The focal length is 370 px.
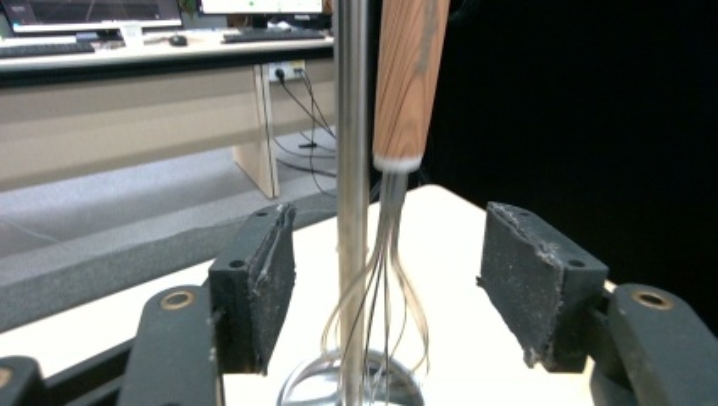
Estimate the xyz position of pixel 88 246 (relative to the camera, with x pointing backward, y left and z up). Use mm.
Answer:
(-1529, 1129, -185)

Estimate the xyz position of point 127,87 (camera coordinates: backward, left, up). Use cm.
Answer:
(-132.3, 83.5, 42.0)

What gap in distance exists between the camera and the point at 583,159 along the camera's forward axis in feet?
3.51

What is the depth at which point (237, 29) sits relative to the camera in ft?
5.88

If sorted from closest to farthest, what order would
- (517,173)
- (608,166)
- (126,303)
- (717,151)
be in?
(126,303), (717,151), (608,166), (517,173)

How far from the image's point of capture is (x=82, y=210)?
1751 millimetres

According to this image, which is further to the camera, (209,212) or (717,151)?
(209,212)

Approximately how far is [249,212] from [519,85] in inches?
51.49

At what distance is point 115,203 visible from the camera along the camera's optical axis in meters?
1.81

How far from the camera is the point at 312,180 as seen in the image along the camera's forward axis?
6.999 ft

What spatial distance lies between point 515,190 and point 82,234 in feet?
5.92

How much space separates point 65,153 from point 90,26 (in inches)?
21.93

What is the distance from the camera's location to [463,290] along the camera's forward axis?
48.4 centimetres

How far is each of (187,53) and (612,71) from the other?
115.4cm

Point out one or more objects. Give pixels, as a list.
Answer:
- whisk (395, 229)

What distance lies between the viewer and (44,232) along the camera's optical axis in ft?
5.23

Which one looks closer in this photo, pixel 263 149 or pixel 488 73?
pixel 488 73

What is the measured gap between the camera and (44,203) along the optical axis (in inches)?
70.04
